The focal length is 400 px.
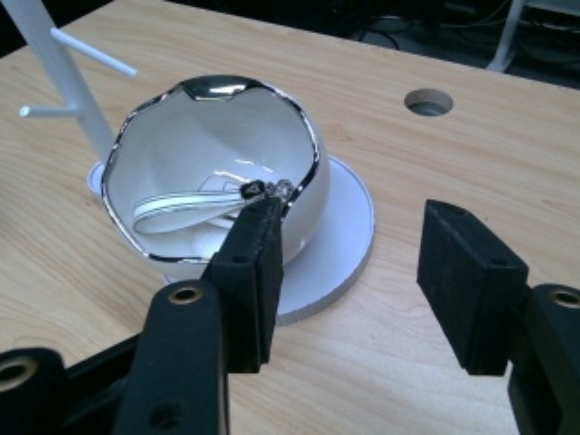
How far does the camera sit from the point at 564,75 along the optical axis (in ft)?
4.719

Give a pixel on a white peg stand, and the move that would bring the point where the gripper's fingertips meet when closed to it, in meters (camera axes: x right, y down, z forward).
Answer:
(64, 62), offset (-0.169, -0.111, 0.165)

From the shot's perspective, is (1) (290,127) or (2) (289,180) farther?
(2) (289,180)

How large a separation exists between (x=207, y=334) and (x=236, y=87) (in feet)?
0.646

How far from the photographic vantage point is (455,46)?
1.628m

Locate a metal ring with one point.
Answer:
(200,207)

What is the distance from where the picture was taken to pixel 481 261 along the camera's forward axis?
0.072 metres

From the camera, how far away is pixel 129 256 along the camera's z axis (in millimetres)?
315

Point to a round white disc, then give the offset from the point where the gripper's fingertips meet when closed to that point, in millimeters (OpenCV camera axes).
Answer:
(343, 236), offset (22, 7, 172)

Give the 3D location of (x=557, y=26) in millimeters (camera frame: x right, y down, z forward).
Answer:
(1143, -820, 1588)

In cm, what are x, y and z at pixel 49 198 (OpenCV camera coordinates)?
(-21.4, -1.7, 36.9)

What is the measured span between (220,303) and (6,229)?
36.2 cm

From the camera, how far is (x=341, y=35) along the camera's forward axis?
1.662 meters

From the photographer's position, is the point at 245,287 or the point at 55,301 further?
the point at 55,301

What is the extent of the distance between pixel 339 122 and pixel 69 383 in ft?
1.169

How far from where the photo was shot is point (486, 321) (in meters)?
0.074

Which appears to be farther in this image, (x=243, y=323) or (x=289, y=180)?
(x=289, y=180)

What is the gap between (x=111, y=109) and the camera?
451 mm

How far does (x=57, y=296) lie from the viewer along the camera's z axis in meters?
0.300
